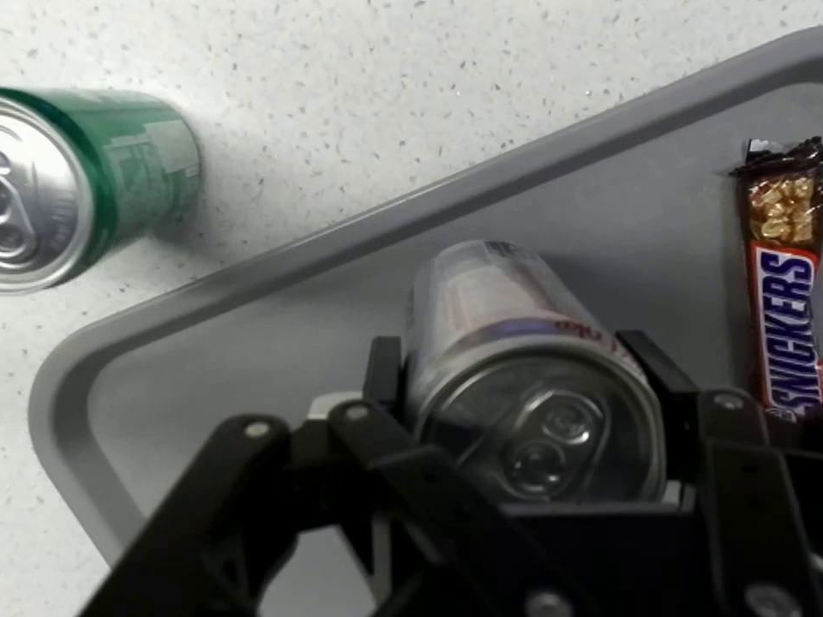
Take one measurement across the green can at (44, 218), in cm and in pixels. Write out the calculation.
Physical size ≈ 5.4 cm
Opposite edges: (44, 89), (44, 288)
Size in the image = 288 - 89 = 199 px
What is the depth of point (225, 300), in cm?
27.1
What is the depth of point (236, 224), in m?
0.273
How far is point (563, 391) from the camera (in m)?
0.133
